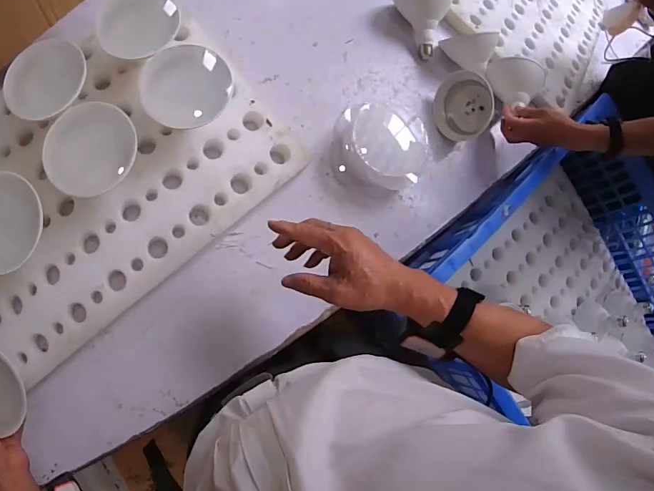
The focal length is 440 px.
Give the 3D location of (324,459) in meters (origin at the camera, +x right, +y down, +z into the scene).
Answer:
(-0.001, 0.147, 0.276)

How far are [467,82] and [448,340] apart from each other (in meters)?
0.467

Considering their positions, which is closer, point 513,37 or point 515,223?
point 513,37

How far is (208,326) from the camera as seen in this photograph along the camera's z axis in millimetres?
567

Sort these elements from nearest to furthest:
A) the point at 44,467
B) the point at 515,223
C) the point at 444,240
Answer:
the point at 44,467
the point at 444,240
the point at 515,223

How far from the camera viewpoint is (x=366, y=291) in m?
0.404

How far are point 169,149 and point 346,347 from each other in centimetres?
35.0

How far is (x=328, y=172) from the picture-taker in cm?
64.8

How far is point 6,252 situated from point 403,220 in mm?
547

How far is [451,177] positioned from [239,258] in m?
0.368

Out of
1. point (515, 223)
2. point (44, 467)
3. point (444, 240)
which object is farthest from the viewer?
point (515, 223)

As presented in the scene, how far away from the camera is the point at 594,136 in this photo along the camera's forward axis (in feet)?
1.915

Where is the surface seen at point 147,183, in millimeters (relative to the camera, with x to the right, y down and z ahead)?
(-236, -77, 541)

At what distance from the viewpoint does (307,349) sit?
0.573 metres

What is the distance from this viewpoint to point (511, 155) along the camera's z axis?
2.478ft

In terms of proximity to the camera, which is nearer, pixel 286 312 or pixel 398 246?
pixel 286 312

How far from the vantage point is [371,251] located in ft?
1.364

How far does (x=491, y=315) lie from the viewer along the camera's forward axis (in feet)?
1.312

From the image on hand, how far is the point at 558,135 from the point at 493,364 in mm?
415

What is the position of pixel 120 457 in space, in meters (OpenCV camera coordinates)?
(-0.555, 0.607, 1.018)

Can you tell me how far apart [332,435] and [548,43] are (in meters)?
0.896

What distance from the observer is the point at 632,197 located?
834 millimetres
